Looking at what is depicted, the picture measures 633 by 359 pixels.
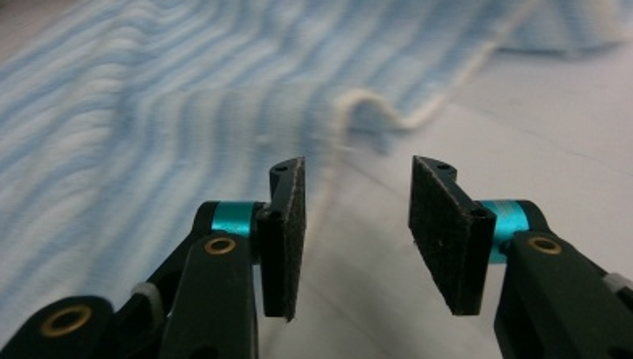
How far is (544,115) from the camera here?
0.150 meters

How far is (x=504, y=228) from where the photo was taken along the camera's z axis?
0.243 feet

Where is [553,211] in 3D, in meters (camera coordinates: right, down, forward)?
(0.086, 0.011, 0.126)

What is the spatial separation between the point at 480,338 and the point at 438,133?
81mm

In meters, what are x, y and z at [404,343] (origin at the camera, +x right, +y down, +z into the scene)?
(0.027, 0.051, 0.108)

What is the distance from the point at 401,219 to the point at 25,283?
0.142 meters

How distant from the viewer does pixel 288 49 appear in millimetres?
191

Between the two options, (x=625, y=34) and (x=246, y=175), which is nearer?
(x=246, y=175)

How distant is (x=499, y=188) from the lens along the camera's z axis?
0.133m

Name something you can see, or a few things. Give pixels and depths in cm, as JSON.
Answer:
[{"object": "striped towel", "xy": [144, 102], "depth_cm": 17.9}]

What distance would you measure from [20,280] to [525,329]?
0.164m

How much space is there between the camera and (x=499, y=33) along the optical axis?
0.592 ft

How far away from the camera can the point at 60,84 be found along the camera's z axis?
0.637 ft

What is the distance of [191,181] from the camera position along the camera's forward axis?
149 millimetres

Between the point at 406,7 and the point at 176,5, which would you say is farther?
the point at 176,5

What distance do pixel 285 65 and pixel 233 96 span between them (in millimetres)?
33

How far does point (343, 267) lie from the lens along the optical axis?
12.3 cm

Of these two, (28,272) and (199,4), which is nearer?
(28,272)
